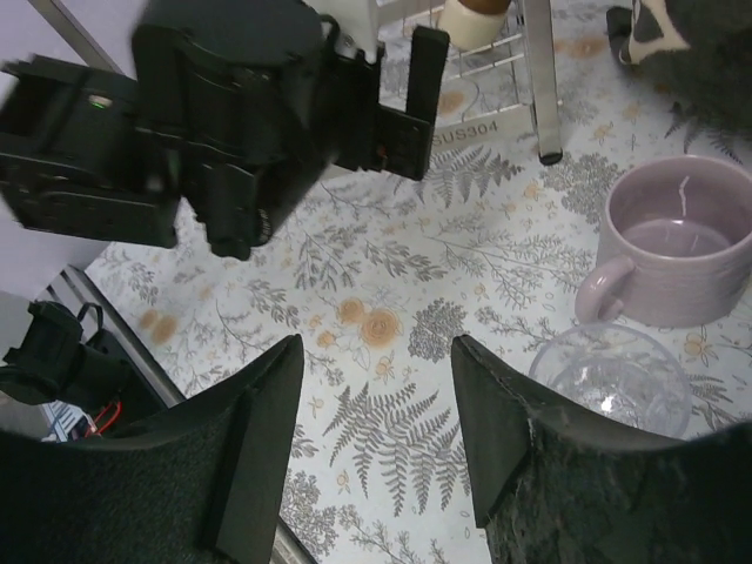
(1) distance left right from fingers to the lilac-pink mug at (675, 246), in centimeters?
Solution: right by 24.0
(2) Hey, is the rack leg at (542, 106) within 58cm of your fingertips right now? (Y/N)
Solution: Y
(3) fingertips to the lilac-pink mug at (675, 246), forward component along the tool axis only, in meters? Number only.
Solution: 0.183
